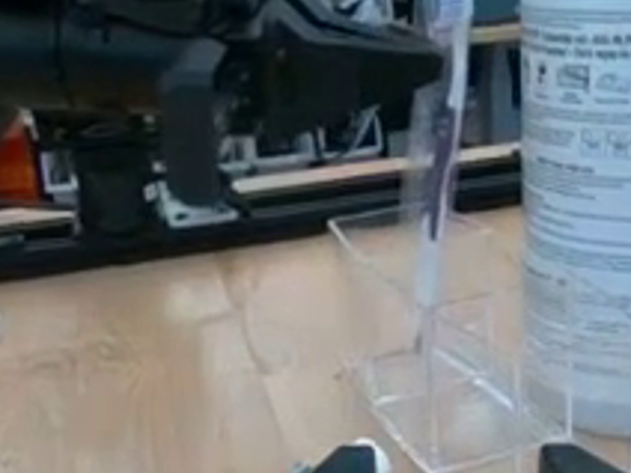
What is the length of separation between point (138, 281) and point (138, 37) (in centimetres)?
27.5

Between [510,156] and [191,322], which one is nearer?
[191,322]

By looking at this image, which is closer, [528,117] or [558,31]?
[558,31]

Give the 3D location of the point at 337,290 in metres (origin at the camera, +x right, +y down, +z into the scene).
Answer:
(0.015, 0.035, 0.604)

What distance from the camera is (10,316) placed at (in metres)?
0.61

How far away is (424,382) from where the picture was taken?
1.558 ft

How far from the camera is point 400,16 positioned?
2.33 m

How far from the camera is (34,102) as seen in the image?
42.4 cm

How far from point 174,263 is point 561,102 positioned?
1.197 feet

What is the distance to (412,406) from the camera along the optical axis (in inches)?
17.89

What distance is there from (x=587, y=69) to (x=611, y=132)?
0.03 metres

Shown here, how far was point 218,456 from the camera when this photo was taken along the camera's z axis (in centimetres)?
42.7

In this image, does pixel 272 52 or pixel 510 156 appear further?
pixel 510 156

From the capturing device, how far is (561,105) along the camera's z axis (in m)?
0.38

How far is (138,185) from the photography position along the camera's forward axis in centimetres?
68.2

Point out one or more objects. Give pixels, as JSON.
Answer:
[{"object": "low clear plastic stand", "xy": [447, 388]}]

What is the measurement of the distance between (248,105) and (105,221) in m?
0.31

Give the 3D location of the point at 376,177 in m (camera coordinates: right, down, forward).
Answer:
(0.049, -0.045, 0.755)
